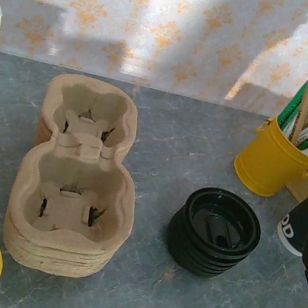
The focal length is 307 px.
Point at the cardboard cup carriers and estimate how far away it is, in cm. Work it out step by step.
Pixel: (79, 180)
Opposite edges: (22, 161), (134, 195)
Size in the image = √((134 − 22)² + (195 − 161)²) = 117 px
Physical size ≈ 10.7 cm
Depth = focal length × physical size ÷ size in the image = 307 × 10.7 ÷ 117 = 28.1 cm
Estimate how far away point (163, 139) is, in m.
0.513
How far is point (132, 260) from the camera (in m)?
0.355
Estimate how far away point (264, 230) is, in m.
0.476
